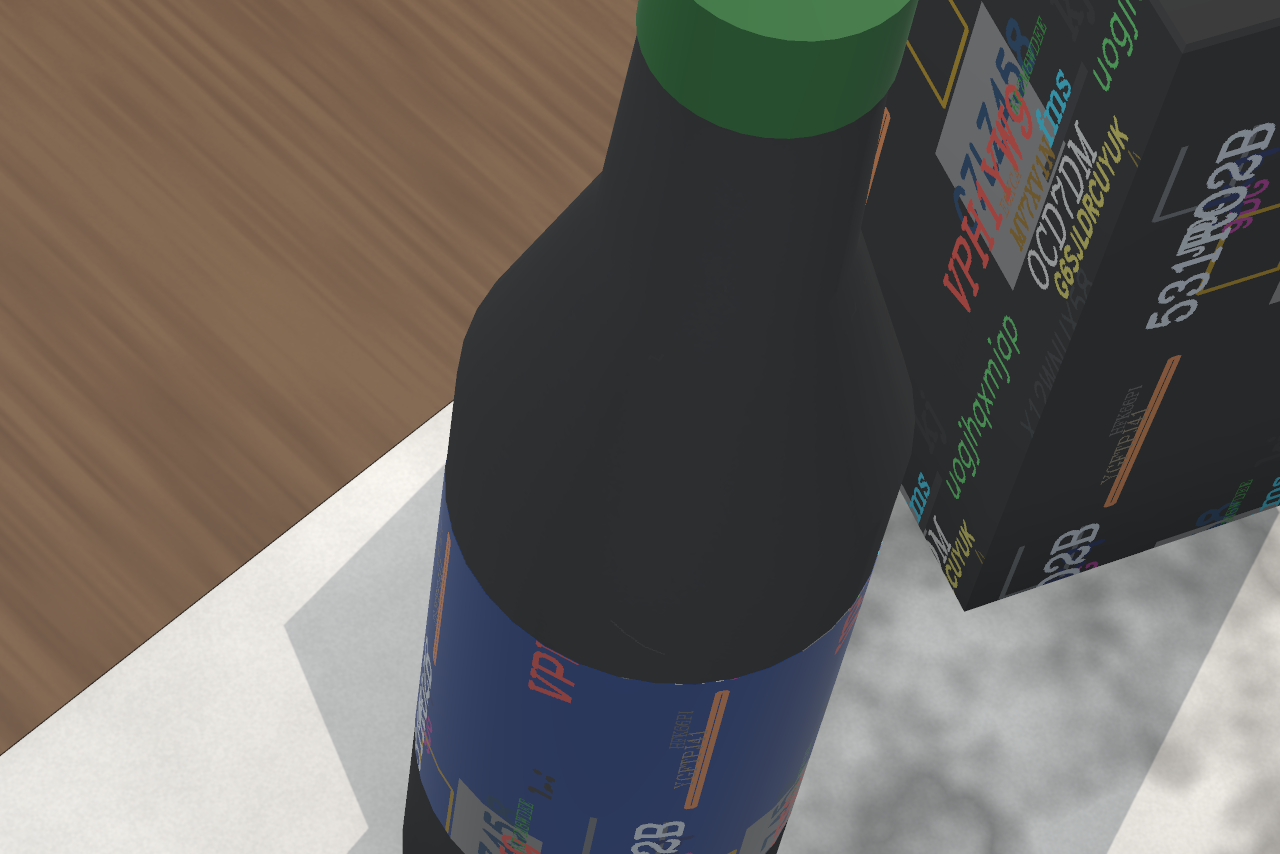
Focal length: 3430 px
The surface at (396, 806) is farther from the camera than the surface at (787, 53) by 0.201 meters.
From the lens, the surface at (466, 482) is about 0.442 meters away.
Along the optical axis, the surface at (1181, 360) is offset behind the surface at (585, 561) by 0.113 meters.
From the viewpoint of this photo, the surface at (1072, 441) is 0.550 meters away.
